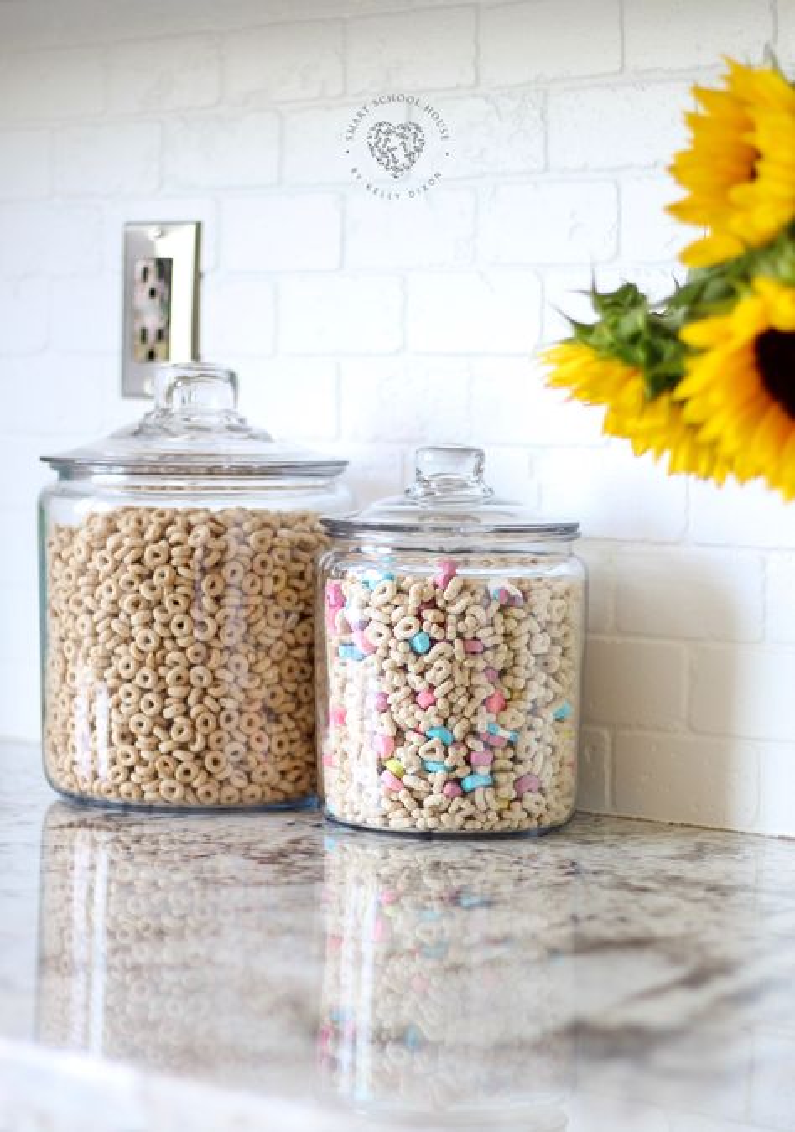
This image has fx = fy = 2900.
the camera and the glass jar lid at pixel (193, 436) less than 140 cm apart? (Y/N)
N
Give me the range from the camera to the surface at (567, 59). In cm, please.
177
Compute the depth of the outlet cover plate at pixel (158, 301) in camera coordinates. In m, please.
1.93
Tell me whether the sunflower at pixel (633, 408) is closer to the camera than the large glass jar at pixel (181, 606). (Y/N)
Y
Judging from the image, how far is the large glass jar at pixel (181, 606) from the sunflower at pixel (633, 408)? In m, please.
0.49
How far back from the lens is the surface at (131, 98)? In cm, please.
194
